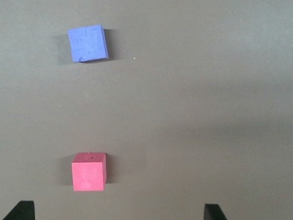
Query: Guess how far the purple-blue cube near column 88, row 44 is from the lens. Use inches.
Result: Its depth is about 20.3 in.
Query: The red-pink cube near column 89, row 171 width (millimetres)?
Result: About 68 mm, judging by the image.
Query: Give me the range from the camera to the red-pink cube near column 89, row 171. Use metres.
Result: I'd estimate 0.559 m.
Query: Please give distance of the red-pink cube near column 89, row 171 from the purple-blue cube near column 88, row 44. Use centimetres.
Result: Around 24.1 cm.
